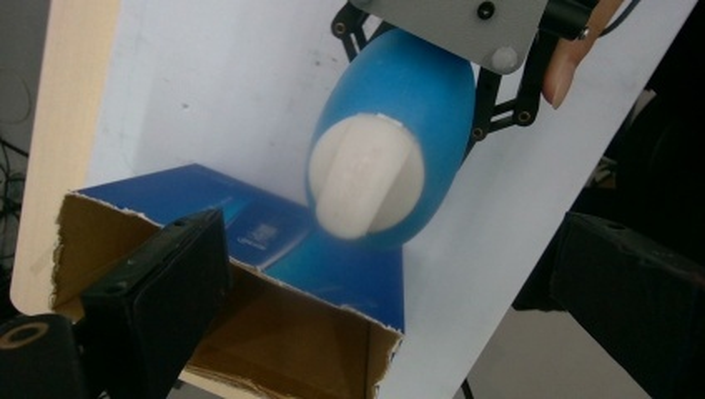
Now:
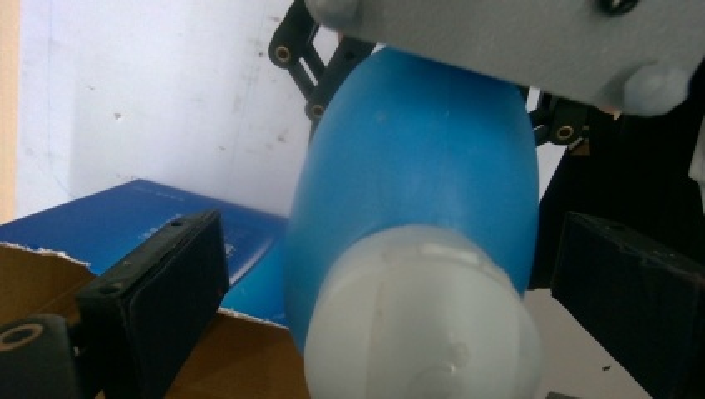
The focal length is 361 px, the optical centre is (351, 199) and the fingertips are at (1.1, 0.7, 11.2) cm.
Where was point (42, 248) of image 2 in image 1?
[126, 208]
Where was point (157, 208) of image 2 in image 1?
[209, 190]
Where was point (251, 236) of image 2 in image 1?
[292, 224]
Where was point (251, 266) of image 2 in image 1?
[293, 247]
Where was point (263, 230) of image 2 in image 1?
[302, 220]
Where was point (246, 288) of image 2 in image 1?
[289, 264]
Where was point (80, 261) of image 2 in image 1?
[156, 223]
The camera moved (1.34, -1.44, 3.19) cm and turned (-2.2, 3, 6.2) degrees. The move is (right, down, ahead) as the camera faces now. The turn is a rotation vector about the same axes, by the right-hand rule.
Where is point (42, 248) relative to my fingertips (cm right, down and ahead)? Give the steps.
Same point in image 1: (126, 208)
Lens distortion: small
Corrected for the turn = (126, 208) rotated by (2.2, -3, -6.2) degrees = (101, 220)
Disparity in x = 101 - 42 = 59 px
Pixels from centre = 101 - 351 = -250 px
Depth = (focal length · move right - pixels from centre · move ahead) / disparity = (361 · 1.34 - (-250) · 3.19) / 59 = (483.74 - (-797.5)) / 59 = 1281.24 / 59 = 21.7 cm
Right of the camera ≈ -18.8 cm
Down from the camera ≈ 3.0 cm
Offset = (right, down, depth) - fingertips = (-18.8, 3.0, 21.7) - (1.1, 0.7, 11.2) = (-19.9, 2.3, 10.5) cm
Would closing now pinch that exact spot? no
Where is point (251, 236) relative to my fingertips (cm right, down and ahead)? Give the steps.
Same point in image 1: (292, 224)
Lens distortion: small
Corrected for the turn = (292, 224) rotated by (2.2, -3, -6.2) degrees = (275, 218)
Disparity in x = 275 - 251 = 24 px
Pixels from centre = 275 - 351 = -76 px
Depth = (focal length · move right - pixels from centre · move ahead) / disparity = (361 · 1.34 - (-76) · 3.19) / 24 = (483.74 - (-242.44)) / 24 = 726.18 / 24 = 30.3 cm
Right of the camera = (x - centre x) · depth / focal length = (251 - 351) · 30.3 / 361 = -8.4 cm
Down from the camera = (y - centre y) · depth / focal length = (236 - 199) · 30.3 / 361 = 3.1 cm
Offset = (right, down, depth) - fingertips = (-8.4, 3.1, 30.3) - (1.1, 0.7, 11.2) = (-9.5, 2.4, 19.1) cm
Would closing now pinch that exact spot? no
